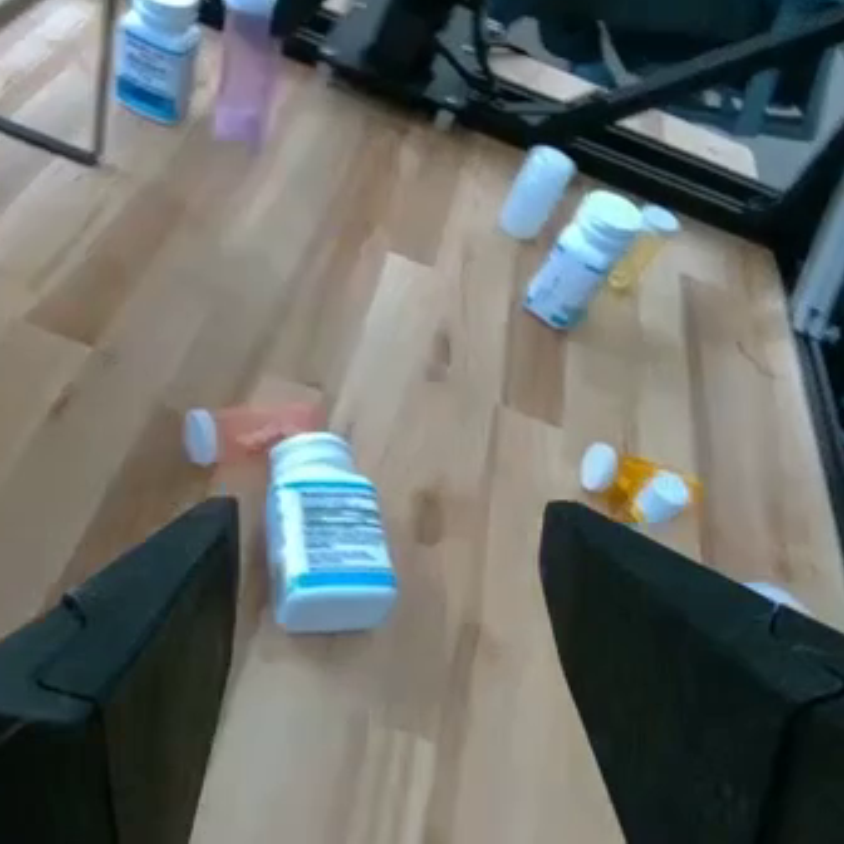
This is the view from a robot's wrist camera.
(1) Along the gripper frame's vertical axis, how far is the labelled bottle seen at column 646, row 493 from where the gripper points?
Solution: It's 116 mm down.
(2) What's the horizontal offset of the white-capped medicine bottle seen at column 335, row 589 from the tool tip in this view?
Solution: My estimate is 9 mm to the left.
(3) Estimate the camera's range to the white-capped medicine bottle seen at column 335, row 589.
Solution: Close to 335 mm.
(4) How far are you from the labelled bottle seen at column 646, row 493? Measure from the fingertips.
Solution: 303 mm, roughly.
